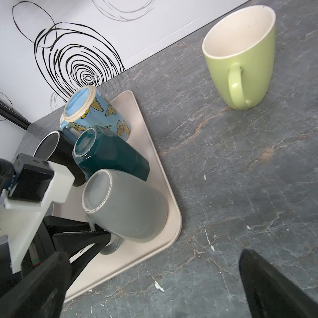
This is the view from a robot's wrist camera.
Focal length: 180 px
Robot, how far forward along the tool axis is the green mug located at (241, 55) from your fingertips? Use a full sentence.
The green mug located at (241, 55) lies ahead of the gripper tips, along the gripper axis, by 162 millimetres.

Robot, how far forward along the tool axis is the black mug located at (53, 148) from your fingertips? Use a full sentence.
The black mug located at (53, 148) lies ahead of the gripper tips, along the gripper axis, by 251 millimetres.

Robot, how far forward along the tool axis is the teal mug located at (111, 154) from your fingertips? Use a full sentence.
The teal mug located at (111, 154) lies ahead of the gripper tips, along the gripper axis, by 164 millimetres.

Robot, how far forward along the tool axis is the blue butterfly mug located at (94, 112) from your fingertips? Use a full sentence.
The blue butterfly mug located at (94, 112) lies ahead of the gripper tips, along the gripper axis, by 266 millimetres.

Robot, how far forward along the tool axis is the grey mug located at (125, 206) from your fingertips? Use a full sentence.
The grey mug located at (125, 206) lies ahead of the gripper tips, along the gripper axis, by 104 millimetres.

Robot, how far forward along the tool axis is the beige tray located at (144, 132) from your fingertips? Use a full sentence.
The beige tray located at (144, 132) lies ahead of the gripper tips, along the gripper axis, by 294 millimetres.

